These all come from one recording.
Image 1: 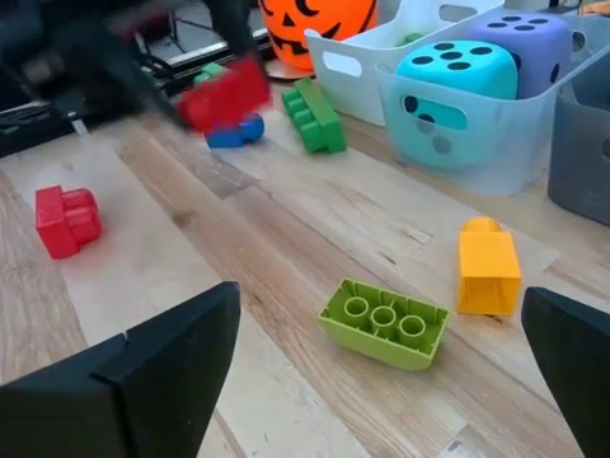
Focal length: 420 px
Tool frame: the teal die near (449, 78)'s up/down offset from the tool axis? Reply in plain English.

Just 5.5 cm up.

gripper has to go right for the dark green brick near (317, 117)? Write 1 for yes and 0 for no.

0

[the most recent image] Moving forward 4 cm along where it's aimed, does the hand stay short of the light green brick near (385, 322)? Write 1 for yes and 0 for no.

1

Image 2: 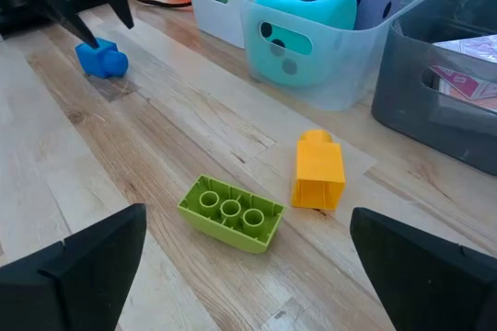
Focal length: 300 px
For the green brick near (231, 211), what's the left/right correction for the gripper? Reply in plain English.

That's 0.5 cm to the left.

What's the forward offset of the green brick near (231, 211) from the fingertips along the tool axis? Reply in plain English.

Close to 8.1 cm.

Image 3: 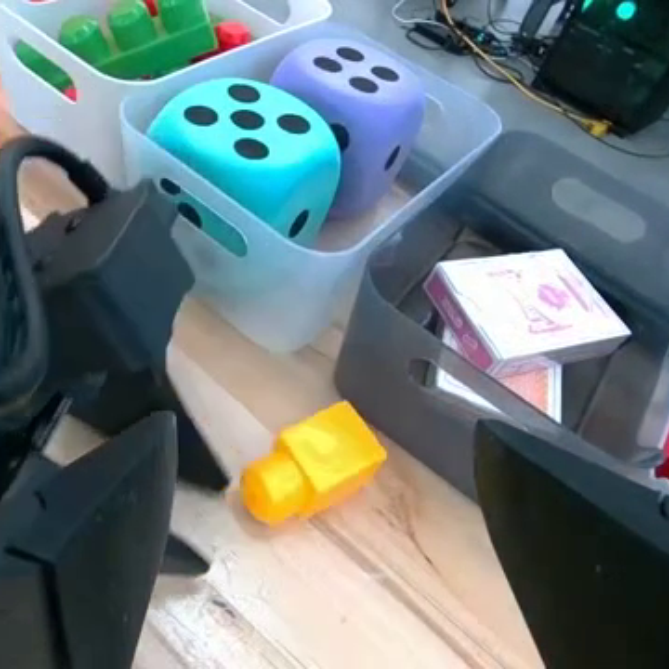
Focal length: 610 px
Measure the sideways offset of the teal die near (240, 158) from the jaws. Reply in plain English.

It comes to 2.5 cm to the left.

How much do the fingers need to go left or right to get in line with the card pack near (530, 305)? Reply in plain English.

From here, 12.6 cm to the right.

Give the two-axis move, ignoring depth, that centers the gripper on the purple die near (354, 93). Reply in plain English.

It needs 3.3 cm to the right and 6.5 cm up.

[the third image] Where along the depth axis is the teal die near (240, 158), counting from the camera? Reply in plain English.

The teal die near (240, 158) sits about 27.7 cm away.

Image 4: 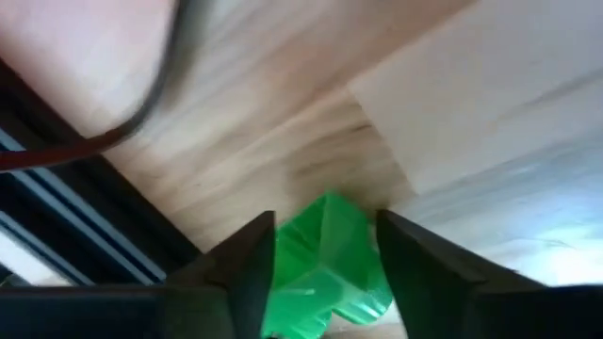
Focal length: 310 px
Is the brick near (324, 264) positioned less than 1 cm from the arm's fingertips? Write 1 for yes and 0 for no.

0

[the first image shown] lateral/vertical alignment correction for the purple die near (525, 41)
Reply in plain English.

Needs 13.8 cm to the right and 8.4 cm up to point at the purple die near (525, 41).

